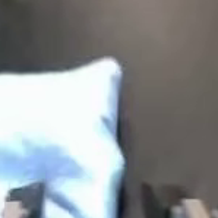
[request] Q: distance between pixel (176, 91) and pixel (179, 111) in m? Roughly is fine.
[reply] 0.02 m or so.
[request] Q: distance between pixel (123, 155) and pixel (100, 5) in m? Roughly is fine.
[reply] 0.18 m or so.
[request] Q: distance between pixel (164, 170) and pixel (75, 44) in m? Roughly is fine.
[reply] 0.15 m or so.
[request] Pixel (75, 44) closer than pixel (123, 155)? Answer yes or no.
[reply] no
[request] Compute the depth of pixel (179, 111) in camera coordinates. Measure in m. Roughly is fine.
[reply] 0.28 m, roughly.
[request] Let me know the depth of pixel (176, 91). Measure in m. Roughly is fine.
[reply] Close to 0.30 m.
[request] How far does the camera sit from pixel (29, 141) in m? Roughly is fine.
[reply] The camera is 0.26 m from pixel (29, 141).
